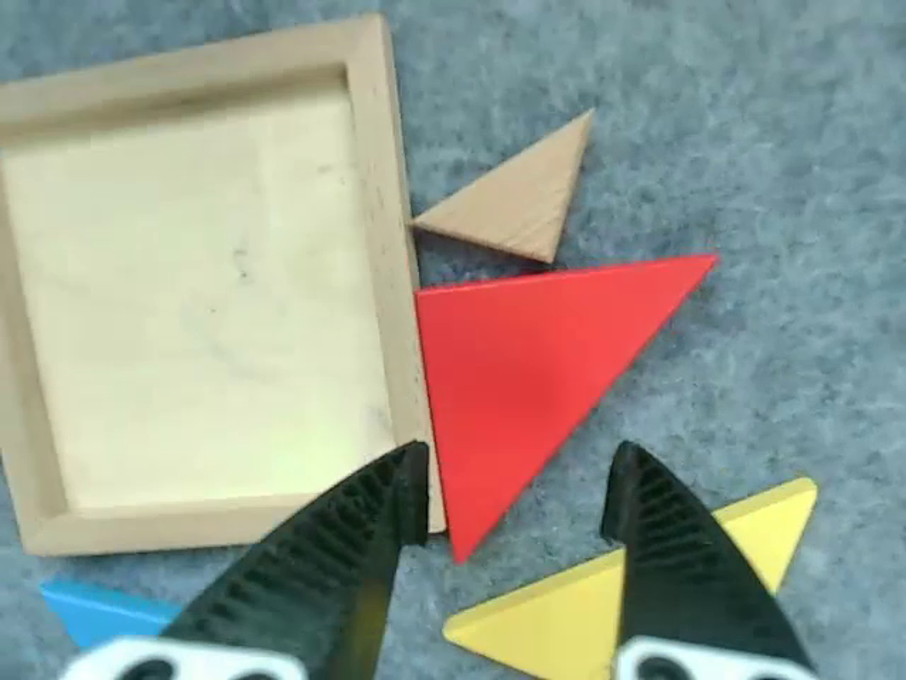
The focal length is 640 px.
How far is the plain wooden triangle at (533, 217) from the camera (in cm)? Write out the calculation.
Physical span ≈ 2.3 cm
Endpoints: (500, 163), (555, 252)
Apparent span = √((555 - 500)² + (252 - 163)²) = 105 px
Depth = focal length × physical span / apparent span = 640 × 2.3 / 105 = 14.0 cm
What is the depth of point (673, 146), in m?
0.140
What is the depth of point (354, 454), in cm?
15.9
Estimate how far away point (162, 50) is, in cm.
16.4
